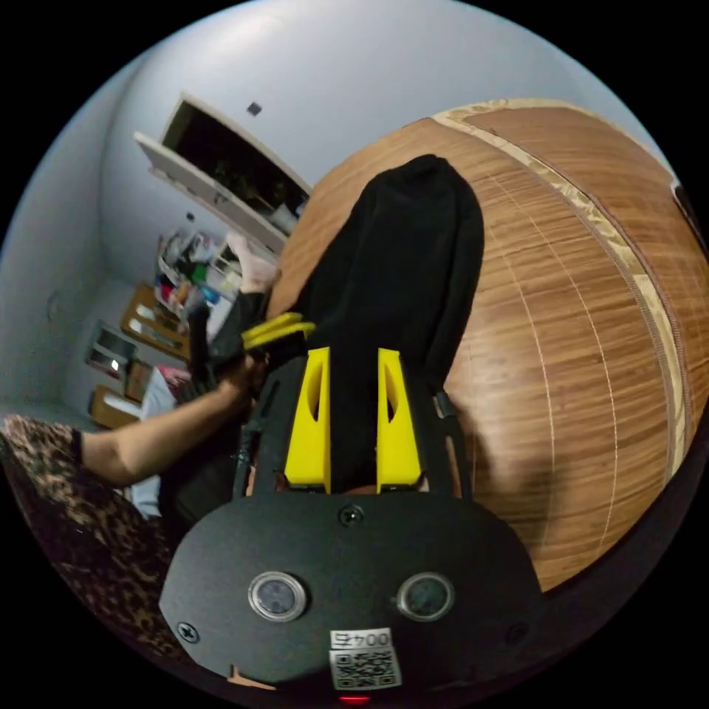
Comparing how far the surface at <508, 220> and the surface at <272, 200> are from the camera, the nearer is the surface at <508, 220>.
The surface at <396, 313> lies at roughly 25cm from the camera.
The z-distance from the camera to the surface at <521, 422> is 15cm.
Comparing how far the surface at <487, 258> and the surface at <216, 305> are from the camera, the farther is the surface at <216, 305>.
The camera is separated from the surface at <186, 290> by 195cm.
